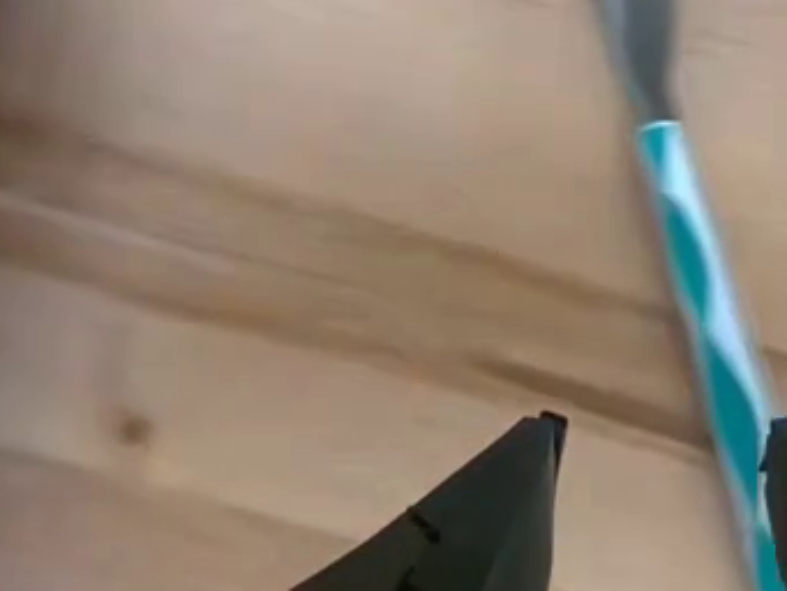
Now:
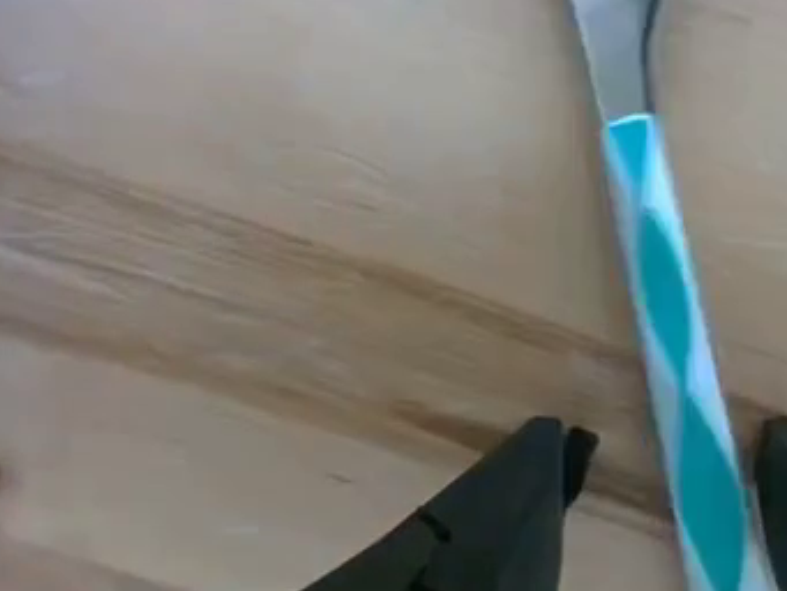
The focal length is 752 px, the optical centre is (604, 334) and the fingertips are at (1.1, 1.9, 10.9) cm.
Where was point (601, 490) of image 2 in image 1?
[646, 425]
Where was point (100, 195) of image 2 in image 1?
[230, 193]
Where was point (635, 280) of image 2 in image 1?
[668, 254]
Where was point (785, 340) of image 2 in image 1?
[783, 295]
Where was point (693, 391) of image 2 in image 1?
[718, 346]
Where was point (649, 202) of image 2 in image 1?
[673, 190]
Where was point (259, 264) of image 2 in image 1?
[361, 246]
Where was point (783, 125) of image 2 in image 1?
[777, 125]
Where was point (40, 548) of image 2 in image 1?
[177, 491]
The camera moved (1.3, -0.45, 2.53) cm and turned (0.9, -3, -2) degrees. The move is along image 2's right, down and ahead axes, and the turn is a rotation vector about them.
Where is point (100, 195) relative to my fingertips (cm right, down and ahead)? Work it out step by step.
In image 1: (230, 193)
Lens distortion: small
Corrected for the turn = (230, 193) rotated by (-0.9, 3, 2) degrees = (284, 196)
Parallax in x = 284 - 100 = 184 px
Pixels from centre = 284 - 604 = -320 px
Depth = (focal length · move right - pixels from centre · move ahead) / parallax = (752 · 1.3 - (-320) · 2.53) / 184 = (977.6 - (-809.6)) / 184 = 1787.2 / 184 = 9.7 cm
Right of the camera = (x - centre x) · depth / focal length = (100 - 604) · 9.7 / 752 = -6.5 cm
Down from the camera = (y - centre y) · depth / focal length = (195 - 334) · 9.7 / 752 = -1.8 cm
Offset = (right, down, depth) - fingertips = (-6.5, -1.8, 9.7) - (1.1, 1.9, 10.9) = (-7.6, -3.7, -1.2) cm
Between the fingers? no
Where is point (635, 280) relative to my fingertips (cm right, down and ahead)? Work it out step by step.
In image 1: (668, 254)
Lens distortion: small
Corrected for the turn = (668, 254) rotated by (-0.9, 3, 2) degrees = (710, 268)
Parallax in x = 710 - 635 = 75 px
Pixels from centre = 710 - 604 = 106 px
Depth = (focal length · move right - pixels from centre · move ahead) / parallax = (752 · 1.3 - 106 · 2.53) / 75 = (977.6 - 268.18) / 75 = 709.42 / 75 = 9.5 cm
Right of the camera = (x - centre x) · depth / focal length = (635 - 604) · 9.5 / 752 = 0.4 cm
Down from the camera = (y - centre y) · depth / focal length = (280 - 334) · 9.5 / 752 = -0.7 cm
Offset = (right, down, depth) - fingertips = (0.4, -0.7, 9.5) - (1.1, 1.9, 10.9) = (-0.7, -2.6, -1.4) cm
Between the fingers? no
